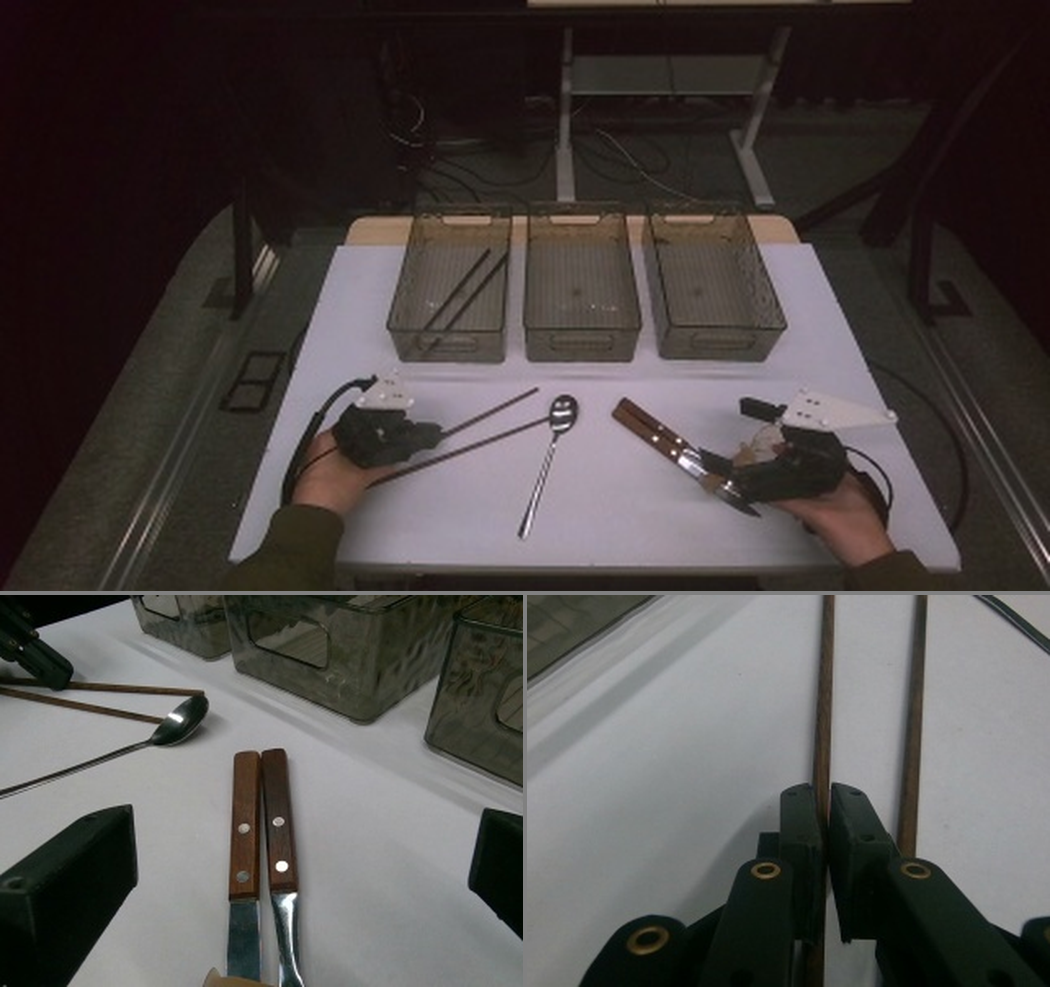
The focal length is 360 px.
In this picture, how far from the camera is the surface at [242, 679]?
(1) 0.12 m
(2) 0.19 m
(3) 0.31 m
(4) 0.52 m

3

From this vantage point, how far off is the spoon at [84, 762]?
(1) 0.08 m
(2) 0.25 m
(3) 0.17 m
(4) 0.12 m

2

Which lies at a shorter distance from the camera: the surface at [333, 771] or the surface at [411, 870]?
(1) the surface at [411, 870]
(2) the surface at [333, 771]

1

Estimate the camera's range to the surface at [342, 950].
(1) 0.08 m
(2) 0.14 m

2

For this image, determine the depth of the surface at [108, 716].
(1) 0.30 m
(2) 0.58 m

1

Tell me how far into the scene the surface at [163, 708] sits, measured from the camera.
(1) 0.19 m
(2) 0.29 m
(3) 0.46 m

2

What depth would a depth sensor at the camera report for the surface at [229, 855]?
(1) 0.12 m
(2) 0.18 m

2

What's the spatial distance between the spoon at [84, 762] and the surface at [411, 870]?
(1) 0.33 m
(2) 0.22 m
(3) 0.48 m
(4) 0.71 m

2

